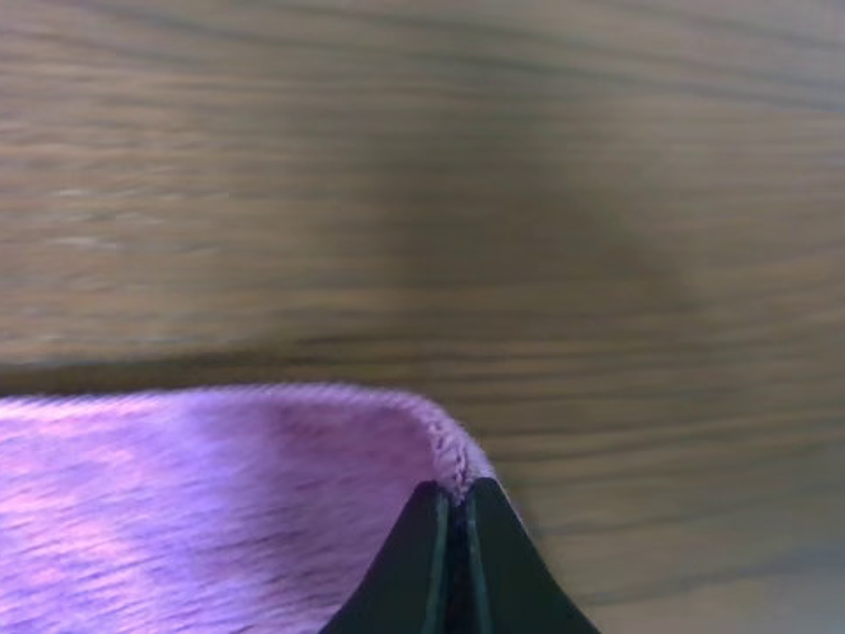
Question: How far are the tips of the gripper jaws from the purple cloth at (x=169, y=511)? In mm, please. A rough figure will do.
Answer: 64 millimetres

